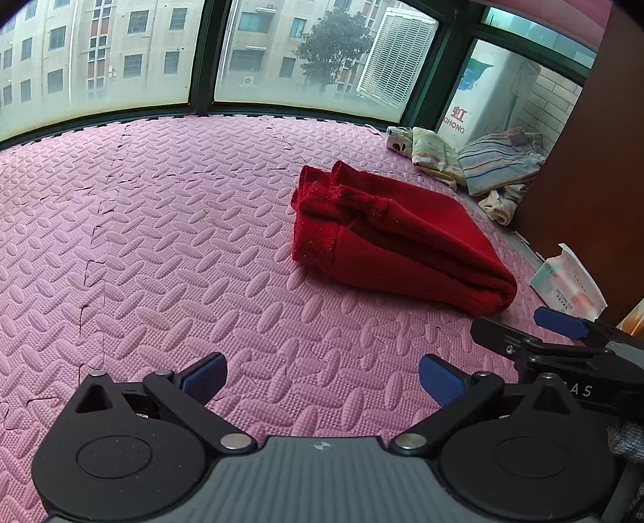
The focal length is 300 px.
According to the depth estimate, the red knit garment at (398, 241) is 10 inches from the camera.
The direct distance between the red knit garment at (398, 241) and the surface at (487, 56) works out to 40 inches.
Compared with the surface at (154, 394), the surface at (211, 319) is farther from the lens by 6 inches.
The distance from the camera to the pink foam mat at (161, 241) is 10 inches.
